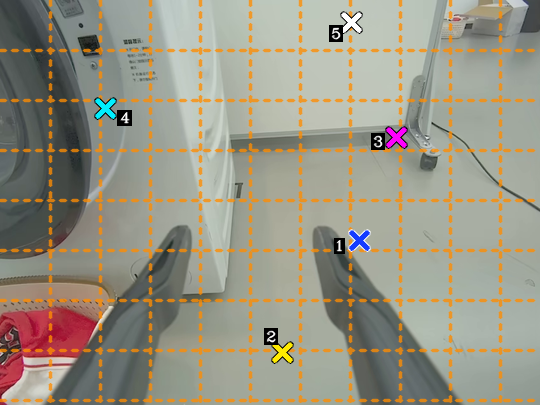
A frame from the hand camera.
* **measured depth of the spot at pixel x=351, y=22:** 92.1 cm.
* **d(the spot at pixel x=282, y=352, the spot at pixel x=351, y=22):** 87.4 cm.
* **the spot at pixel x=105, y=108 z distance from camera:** 39.9 cm.
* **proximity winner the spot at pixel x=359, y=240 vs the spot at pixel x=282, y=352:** The spot at pixel x=282, y=352.
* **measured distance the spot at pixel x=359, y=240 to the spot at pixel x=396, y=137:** 61.3 cm.
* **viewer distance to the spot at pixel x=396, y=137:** 121.2 cm.
